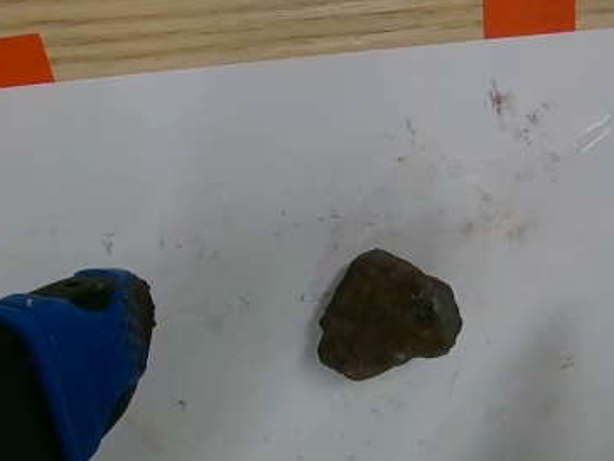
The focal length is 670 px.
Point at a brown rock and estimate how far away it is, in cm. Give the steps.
Location: (393, 314)
Edges: (333, 297), (446, 354)
Span in the image = √((446 - 333)² + (354 - 297)²) = 127 px
Actual span ≈ 2.5 cm
Distance = focal length · actual span / span in the image = 670 · 2.5 / 127 = 13.2 cm
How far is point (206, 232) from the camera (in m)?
0.130
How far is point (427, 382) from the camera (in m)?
0.151
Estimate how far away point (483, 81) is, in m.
0.134
